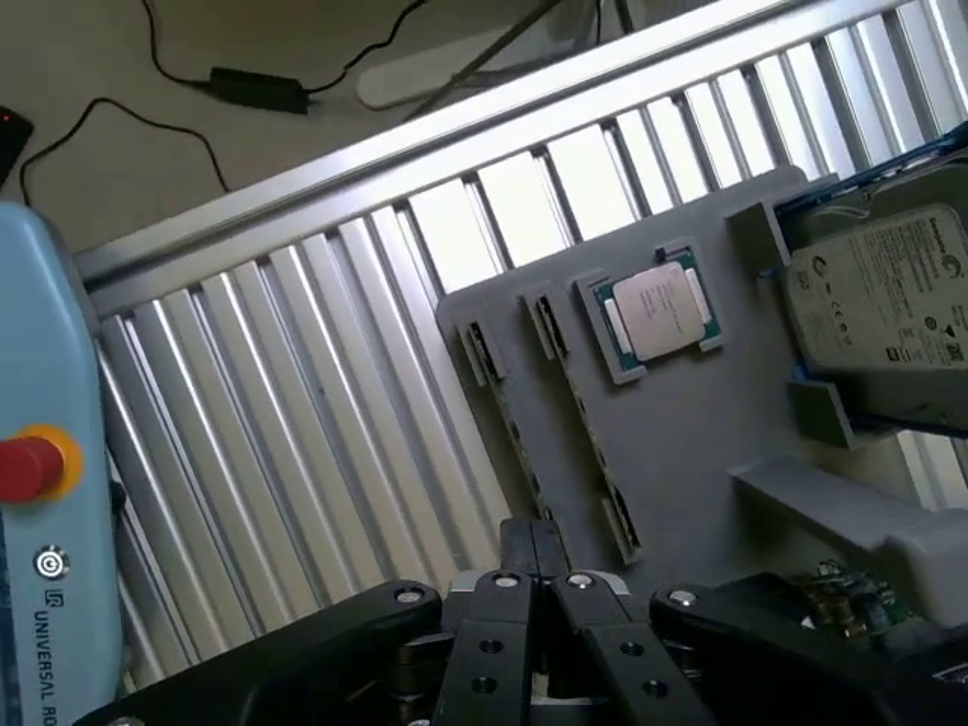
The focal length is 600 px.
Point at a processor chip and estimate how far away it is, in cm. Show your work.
Location: (660, 310)
Endpoints: (645, 271), (674, 350)
Size in pixels = √((674 - 645)² + (350 - 271)²) = 84 px
True size ≈ 4.3 cm
Distance = focal length · true size / size in pixels = 600 · 4.3 / 84 = 30.7 cm
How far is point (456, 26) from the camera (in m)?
1.146
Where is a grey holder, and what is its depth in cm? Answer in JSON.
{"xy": [912, 545], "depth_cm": 18.3}
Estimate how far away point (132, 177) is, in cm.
120.4
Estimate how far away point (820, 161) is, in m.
0.320
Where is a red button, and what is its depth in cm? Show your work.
Location: (32, 462)
Endpoints: (31, 437), (31, 501)
Size in pixels = 501 - 437 = 64 px
True size ≈ 2.8 cm
Distance = focal length · true size / size in pixels = 600 · 2.8 / 64 = 26.2 cm
